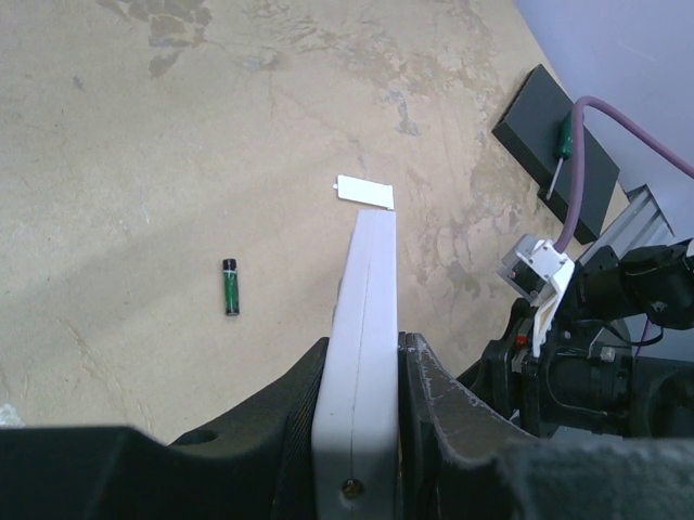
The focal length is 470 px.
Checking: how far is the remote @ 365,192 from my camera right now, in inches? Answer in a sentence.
Measured from the camera, the remote @ 365,192 is 18 in away.
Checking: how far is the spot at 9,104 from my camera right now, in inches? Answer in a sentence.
Measured from the camera, the spot at 9,104 is 13 in away.
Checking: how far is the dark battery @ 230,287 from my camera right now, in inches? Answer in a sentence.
Measured from the camera, the dark battery @ 230,287 is 14 in away.
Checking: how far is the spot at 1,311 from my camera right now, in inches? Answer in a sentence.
Measured from the camera, the spot at 1,311 is 12 in away.
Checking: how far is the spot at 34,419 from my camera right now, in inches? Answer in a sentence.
Measured from the camera, the spot at 34,419 is 12 in away.
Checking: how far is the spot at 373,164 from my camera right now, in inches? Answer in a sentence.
Measured from the camera, the spot at 373,164 is 18 in away.
